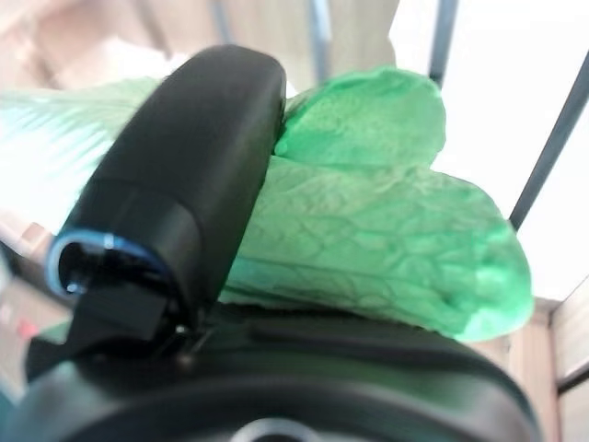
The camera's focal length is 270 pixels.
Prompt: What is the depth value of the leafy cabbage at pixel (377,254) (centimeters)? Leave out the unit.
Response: 6.6

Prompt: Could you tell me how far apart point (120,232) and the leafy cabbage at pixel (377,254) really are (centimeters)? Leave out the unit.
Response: 5.5

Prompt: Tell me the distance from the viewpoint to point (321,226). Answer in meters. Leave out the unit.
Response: 0.070

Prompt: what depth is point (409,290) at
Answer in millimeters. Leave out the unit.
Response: 66

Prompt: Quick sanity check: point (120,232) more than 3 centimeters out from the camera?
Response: yes

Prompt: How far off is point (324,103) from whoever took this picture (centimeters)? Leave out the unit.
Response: 8.6

